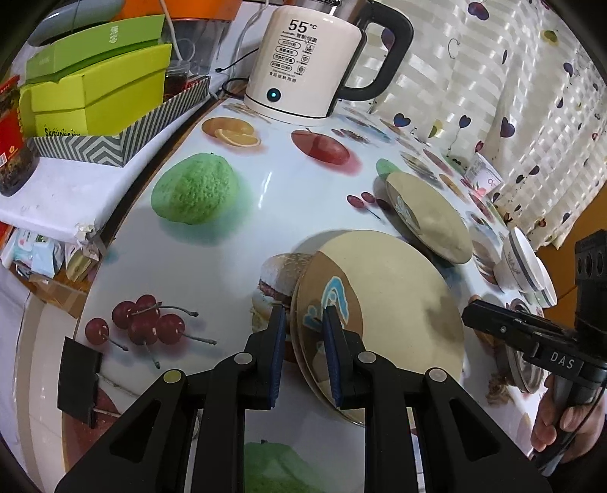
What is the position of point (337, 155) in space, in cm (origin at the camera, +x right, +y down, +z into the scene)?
(4.8, -13.1, 28.6)

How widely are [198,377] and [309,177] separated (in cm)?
21.3

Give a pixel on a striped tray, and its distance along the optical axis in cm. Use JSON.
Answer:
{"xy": [131, 144], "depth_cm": 16.3}

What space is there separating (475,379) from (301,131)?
37.2cm

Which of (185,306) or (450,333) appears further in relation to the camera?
(450,333)

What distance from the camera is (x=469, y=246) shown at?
0.253 metres

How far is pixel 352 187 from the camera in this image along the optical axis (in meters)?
0.252

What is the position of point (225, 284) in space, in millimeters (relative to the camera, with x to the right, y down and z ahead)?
(-49, 19, 144)

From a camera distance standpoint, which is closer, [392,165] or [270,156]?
[270,156]

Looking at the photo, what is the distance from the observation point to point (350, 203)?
23.4cm

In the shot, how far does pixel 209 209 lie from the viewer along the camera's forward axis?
17.1 cm

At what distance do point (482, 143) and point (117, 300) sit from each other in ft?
2.917

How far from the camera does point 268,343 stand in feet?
0.287

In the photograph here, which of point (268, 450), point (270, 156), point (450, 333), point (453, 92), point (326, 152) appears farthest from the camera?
point (453, 92)

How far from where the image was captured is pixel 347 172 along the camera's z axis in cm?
26.8

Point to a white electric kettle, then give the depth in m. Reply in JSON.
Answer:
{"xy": [307, 64], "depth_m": 0.228}

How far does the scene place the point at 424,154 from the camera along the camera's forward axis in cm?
46.6

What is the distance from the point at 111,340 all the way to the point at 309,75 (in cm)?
34.6

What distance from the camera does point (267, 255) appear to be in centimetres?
16.6
